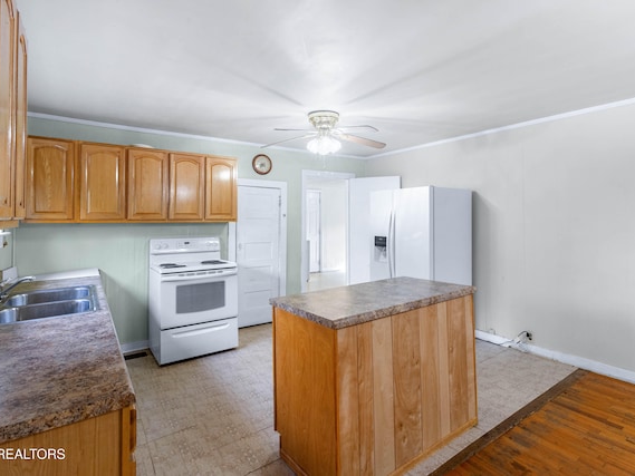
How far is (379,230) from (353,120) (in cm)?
131

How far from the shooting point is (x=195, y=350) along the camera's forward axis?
340 centimetres

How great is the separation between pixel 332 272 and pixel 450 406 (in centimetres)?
650

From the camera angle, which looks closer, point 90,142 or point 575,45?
point 575,45

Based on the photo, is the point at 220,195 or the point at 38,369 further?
the point at 220,195

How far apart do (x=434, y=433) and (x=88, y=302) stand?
2.22 metres

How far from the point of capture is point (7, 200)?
1201mm

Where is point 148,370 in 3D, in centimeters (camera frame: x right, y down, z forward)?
(-155, 122, 318)

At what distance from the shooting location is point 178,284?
3289 mm

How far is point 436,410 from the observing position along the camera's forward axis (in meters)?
2.01

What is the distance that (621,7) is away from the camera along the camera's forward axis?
64.4 inches

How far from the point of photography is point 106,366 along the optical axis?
3.86 ft

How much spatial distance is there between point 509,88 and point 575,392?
2.45 metres

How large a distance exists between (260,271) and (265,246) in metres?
0.33

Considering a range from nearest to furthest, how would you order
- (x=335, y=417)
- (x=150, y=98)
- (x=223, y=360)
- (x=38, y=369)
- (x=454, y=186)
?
1. (x=38, y=369)
2. (x=335, y=417)
3. (x=150, y=98)
4. (x=223, y=360)
5. (x=454, y=186)

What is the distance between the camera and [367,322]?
66.1 inches

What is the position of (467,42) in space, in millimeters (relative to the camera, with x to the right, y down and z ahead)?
(853, -1112, 1949)

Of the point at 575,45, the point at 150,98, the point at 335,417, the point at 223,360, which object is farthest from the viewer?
the point at 223,360

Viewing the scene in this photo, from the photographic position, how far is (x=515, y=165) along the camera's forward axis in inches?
141

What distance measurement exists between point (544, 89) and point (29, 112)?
4417mm

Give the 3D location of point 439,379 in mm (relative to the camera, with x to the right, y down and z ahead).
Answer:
(717, 835, 2015)

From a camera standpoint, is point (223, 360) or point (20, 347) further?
point (223, 360)

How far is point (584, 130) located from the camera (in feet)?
10.1
